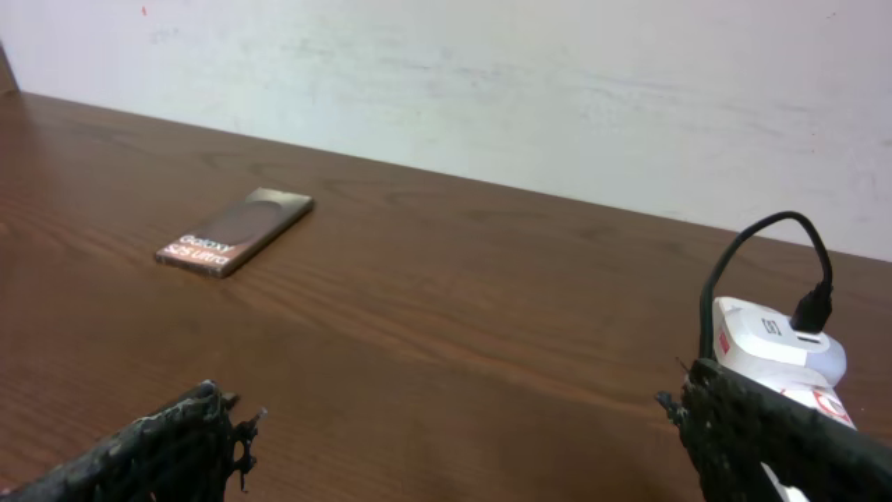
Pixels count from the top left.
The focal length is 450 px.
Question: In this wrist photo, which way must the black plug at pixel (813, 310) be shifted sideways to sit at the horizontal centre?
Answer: left

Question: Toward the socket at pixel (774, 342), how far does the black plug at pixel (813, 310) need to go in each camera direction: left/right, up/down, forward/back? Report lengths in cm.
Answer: left: 2.4 cm, down: 2.1 cm, forward: 0.3 cm

